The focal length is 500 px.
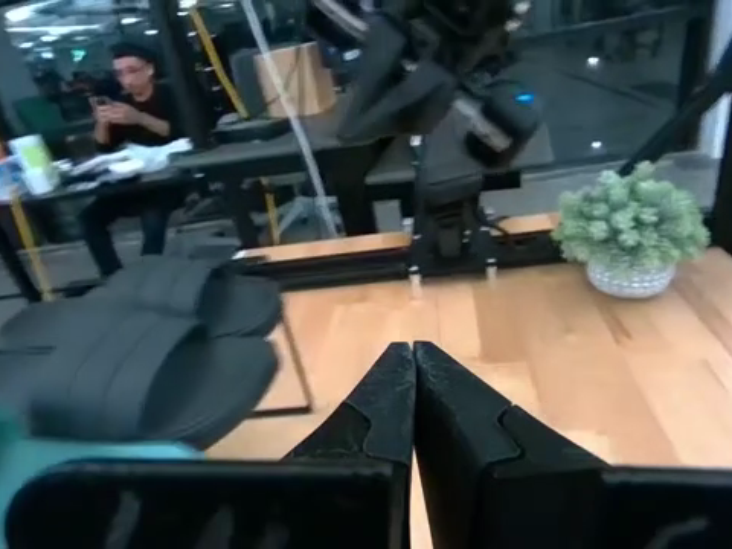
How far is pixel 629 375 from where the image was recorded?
18.60 inches

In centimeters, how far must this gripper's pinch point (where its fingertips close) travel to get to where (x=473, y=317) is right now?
51.1

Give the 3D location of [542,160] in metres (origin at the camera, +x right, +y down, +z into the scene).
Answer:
(0.320, -0.206, 0.895)

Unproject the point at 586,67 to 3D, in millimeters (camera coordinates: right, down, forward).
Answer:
(1421, -1333, 3175)

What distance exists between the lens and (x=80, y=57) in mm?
3122

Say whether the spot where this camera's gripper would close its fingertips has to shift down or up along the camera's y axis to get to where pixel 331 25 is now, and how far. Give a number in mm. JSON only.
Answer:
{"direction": "up", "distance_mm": 207}

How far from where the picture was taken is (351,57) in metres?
0.405

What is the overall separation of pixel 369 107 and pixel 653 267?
38.1 centimetres

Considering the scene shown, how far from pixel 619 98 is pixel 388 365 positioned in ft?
12.165

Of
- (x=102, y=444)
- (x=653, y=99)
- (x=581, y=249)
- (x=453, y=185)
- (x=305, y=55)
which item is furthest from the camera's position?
(x=653, y=99)

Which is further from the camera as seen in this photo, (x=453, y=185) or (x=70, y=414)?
(x=453, y=185)

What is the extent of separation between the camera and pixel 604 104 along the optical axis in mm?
3231

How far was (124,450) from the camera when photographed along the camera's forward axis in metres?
0.258

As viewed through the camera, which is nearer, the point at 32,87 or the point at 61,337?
the point at 61,337

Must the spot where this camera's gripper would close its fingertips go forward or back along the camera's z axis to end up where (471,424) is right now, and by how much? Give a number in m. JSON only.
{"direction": "back", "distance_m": 0.042}

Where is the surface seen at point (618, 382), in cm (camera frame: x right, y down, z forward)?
(24.2, 10.3, 46.9)

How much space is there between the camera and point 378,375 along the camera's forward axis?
0.280 ft

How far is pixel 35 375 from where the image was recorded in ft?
0.933

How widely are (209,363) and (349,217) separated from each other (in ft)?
2.501

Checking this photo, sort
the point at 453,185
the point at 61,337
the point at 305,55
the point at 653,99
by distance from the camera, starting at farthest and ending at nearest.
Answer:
the point at 653,99
the point at 305,55
the point at 453,185
the point at 61,337

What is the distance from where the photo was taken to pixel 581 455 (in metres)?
0.061

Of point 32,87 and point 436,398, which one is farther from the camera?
point 32,87

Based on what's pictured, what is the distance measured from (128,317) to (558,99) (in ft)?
11.465

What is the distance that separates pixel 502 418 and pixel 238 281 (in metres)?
0.367

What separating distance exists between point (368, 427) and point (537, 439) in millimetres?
22

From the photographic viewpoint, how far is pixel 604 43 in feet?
10.181

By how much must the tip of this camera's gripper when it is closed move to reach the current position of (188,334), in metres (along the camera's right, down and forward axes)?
(-0.123, 0.018, 0.202)
